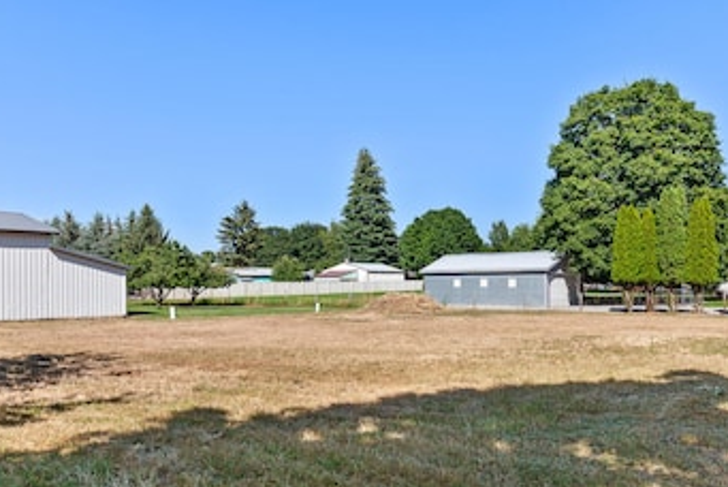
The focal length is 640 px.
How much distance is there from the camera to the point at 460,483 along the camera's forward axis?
3665 millimetres

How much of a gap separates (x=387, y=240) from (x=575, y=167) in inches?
1269

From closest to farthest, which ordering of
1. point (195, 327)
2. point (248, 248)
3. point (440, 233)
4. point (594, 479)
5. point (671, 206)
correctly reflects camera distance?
point (594, 479) → point (195, 327) → point (671, 206) → point (440, 233) → point (248, 248)

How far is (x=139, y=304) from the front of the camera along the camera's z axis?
157ft

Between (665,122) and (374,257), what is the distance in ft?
117

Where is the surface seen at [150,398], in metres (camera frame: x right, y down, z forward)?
(-2.35, 1.77, 7.43)

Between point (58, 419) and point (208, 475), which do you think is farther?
point (58, 419)

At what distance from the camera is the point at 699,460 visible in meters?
3.93

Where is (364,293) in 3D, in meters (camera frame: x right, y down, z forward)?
(0.22, 3.84, 47.66)

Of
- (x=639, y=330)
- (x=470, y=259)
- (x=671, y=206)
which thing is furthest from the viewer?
(x=470, y=259)

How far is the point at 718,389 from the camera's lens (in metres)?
6.92

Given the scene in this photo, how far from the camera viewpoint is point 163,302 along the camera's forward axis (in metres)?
47.9

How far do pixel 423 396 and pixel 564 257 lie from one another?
29170 mm

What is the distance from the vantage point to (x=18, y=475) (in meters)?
4.18

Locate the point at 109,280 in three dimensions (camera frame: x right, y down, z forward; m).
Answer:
(-11.45, 1.86, 31.15)

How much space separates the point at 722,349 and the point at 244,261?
7145 cm

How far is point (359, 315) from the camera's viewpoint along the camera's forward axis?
1130 inches

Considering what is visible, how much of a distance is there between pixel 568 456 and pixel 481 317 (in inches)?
865

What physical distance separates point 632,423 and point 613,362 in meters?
5.22

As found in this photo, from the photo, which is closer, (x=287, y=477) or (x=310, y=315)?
(x=287, y=477)

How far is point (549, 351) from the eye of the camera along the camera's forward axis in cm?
1199

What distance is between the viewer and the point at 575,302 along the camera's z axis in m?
35.1

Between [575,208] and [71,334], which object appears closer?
[71,334]
